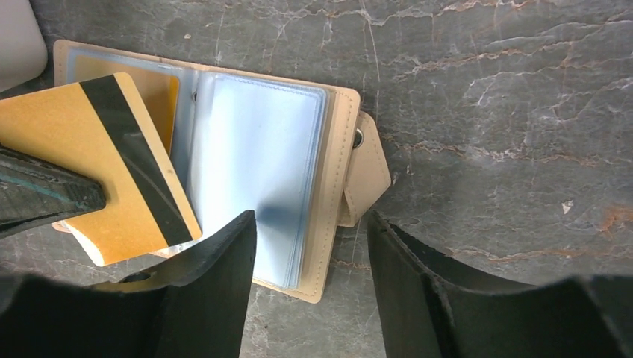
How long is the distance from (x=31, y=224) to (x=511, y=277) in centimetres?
20.9

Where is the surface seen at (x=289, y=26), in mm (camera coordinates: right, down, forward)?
(-12, -70, 146)

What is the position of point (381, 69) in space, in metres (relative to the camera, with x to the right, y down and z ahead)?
(0.029, -0.049, 0.142)

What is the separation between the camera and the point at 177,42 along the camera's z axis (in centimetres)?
15.8

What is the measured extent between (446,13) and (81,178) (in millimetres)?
169

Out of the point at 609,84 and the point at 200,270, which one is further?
the point at 609,84

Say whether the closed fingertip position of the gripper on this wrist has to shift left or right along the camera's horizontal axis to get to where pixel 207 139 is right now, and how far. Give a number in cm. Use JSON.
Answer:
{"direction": "left", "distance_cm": 4.9}

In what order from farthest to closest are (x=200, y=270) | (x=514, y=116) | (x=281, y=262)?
(x=281, y=262) → (x=514, y=116) → (x=200, y=270)

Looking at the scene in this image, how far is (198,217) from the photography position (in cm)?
16.3

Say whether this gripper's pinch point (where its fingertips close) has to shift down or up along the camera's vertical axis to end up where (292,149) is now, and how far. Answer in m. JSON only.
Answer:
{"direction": "up", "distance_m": 0.030}

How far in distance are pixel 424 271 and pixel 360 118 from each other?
0.079 meters

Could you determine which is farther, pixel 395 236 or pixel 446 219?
pixel 446 219

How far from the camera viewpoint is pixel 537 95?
5.18 inches

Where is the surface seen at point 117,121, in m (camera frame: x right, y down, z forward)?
(-0.082, -0.024, 0.133)

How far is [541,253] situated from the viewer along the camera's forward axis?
14.1 centimetres

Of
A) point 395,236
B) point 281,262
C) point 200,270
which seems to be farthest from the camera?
point 281,262

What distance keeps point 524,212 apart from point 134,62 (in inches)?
7.62

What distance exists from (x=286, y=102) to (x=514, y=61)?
0.315ft

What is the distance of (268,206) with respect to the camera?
0.498 ft

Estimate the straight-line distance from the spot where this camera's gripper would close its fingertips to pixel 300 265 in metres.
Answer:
0.027

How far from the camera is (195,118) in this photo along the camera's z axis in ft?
0.505

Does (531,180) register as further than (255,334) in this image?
No

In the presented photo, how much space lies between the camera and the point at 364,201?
14.7 centimetres

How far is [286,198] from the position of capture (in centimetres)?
14.9

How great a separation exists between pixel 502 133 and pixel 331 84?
0.077 metres

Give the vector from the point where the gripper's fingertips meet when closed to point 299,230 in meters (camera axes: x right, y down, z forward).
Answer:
(-0.006, 0.007, 0.002)

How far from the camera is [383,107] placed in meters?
0.144
